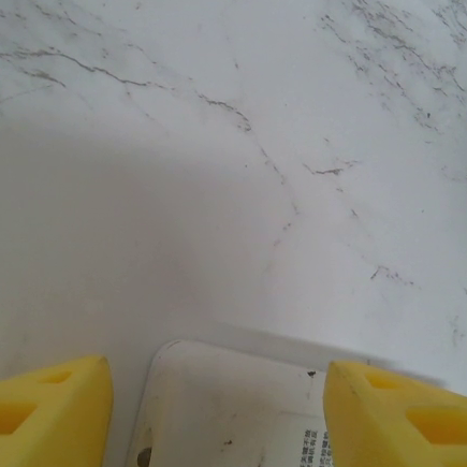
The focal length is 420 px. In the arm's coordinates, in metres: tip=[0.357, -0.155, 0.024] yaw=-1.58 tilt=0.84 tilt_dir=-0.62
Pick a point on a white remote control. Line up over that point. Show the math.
White remote control: at (228, 444)
Where the gripper would land: (189, 371)
Gap right in the image ~ 0.011 m
Gap up in the image ~ -0.019 m
Image right, in the arm's axes = (cos(yaw), sin(yaw)) = (cos(-1.58), sin(-1.58)) = (-0.009, -1.000)
Image up, in the arm's axes = (-sin(yaw), cos(yaw)) = (1.000, -0.009)
Move = gap right * image right + gap up * image up = 0.011 * (-0.009, -1.000) + (-0.019) * (1.000, -0.009) = (-0.019, -0.011) m
Target = tip + move = (0.357, -0.155) + (-0.019, -0.011) = (0.338, -0.166) m
Distance to move = sqrt((-0.019)**2 + (-0.011)**2) = 0.022 m
Lined up before the move (within 0.02 m)? 0.022 >= 0.02, so no
